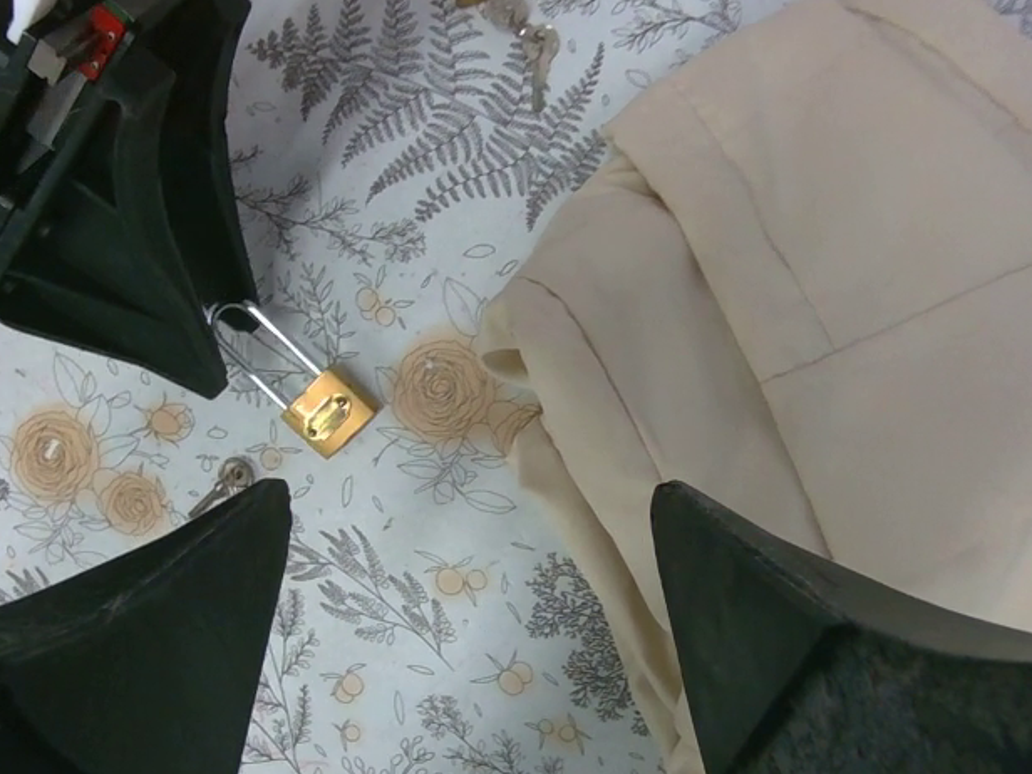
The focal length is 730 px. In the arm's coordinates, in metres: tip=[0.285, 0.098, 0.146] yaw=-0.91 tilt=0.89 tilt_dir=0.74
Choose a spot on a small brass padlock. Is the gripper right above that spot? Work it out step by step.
Small brass padlock: pixel (332, 411)
Spot straight below the gripper: (510, 456)
Gap right in the picture ≈ -0.069 m
Gap up in the picture ≈ 0.018 m
Picture right, in the arm's axes = (cos(yaw), sin(yaw)) = (cos(-0.91), sin(-0.91)) = (0.614, -0.790)
Picture up, in the arm's axes = (-sin(yaw), cos(yaw)) = (0.790, 0.614)
Move = gap right × picture right + gap up × picture up = -0.069 × (0.614, -0.790) + 0.018 × (0.790, 0.614) = (-0.028, 0.066) m
New position = tip + move = (0.285, 0.098) + (-0.028, 0.066) = (0.257, 0.164) m
Length of the move = √((-0.028)² + 0.066²) = 0.072 m
Lined up (within 0.02 m)? 0.072 ≥ 0.02, so no
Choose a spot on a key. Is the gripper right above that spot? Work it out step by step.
Key: pixel (538, 37)
Spot straight below the gripper: (510, 456)
Gap right in the picture ≈ 0.013 m
Gap up in the picture ≈ 0.167 m
Picture right, in the arm's axes = (cos(yaw), sin(yaw)) = (cos(-0.91), sin(-0.91)) = (0.614, -0.790)
Picture up, in the arm's axes = (-sin(yaw), cos(yaw)) = (0.790, 0.614)
Move = gap right × picture right + gap up × picture up = 0.013 × (0.614, -0.790) + 0.167 × (0.790, 0.614) = (0.140, 0.092) m
New position = tip + move = (0.285, 0.098) + (0.140, 0.092) = (0.425, 0.190) m
Length of the move = √(0.140² + 0.092²) = 0.168 m
Lined up (within 0.02 m)? 0.168 ≥ 0.02, so no
